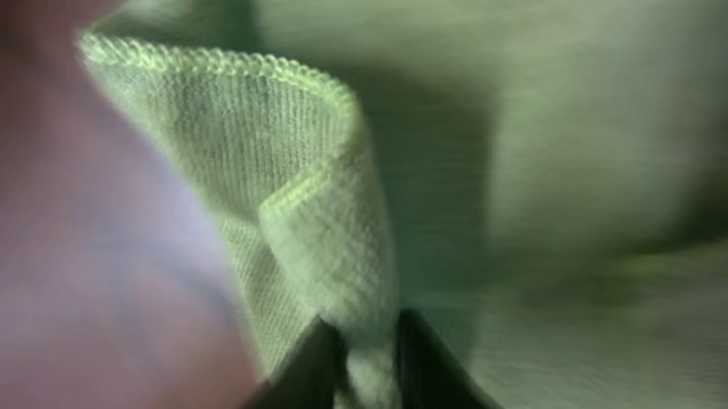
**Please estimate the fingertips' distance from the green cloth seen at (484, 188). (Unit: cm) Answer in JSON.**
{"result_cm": 6}

